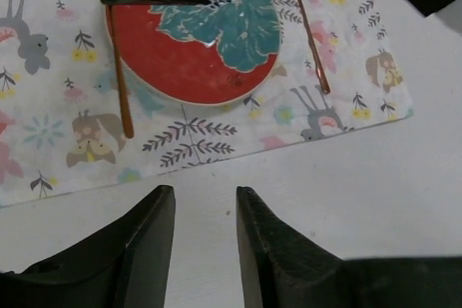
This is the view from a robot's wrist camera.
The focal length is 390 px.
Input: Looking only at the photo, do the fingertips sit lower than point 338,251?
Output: no
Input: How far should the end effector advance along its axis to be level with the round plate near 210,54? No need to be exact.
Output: 31 centimetres
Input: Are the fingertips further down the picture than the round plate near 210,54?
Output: yes
